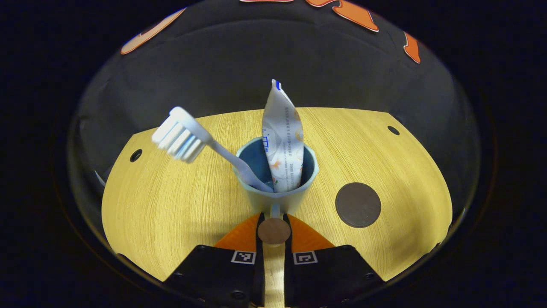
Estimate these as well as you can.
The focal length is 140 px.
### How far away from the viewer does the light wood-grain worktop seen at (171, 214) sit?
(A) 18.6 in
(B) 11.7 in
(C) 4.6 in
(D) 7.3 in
(D) 7.3 in

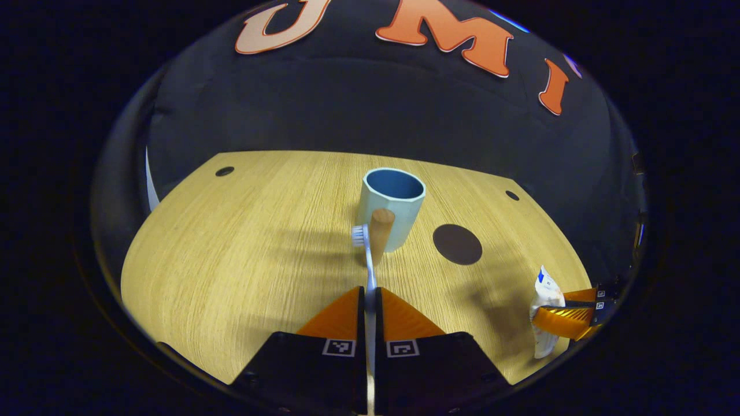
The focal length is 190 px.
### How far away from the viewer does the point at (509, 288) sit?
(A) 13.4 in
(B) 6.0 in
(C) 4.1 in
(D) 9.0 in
(D) 9.0 in

